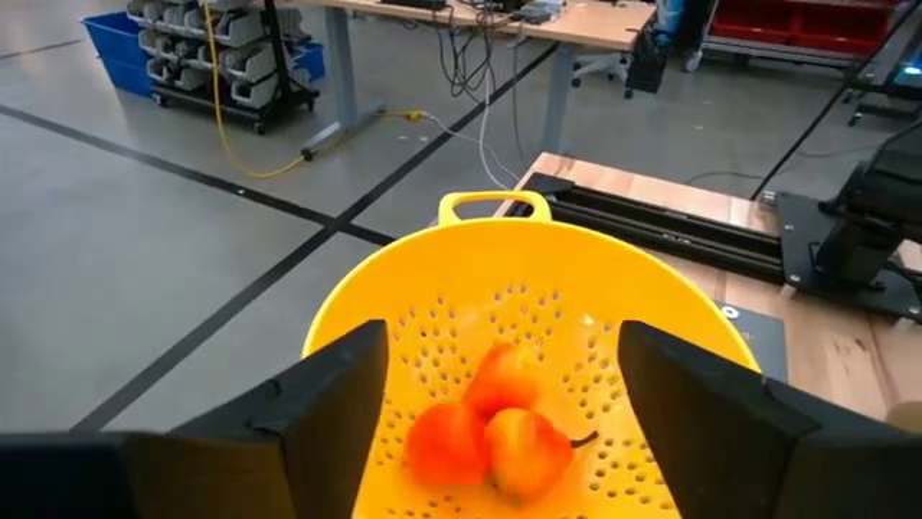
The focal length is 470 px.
### Lateral shift needed to align the end effector with the yellow colander?
right: 0.02 m

### In the wrist camera image, what side-to-side and up-down translation aligns the tool tip with the orange-red fruit at pixel <447, 444>?
left: 0.02 m, down: 0.07 m

### I want to know how far the yellow colander is from the camera.
0.22 m

### In the approach direction, what's the distance between the fingertips and the orange-red fruit at pixel <447, 444>?
0.05 m

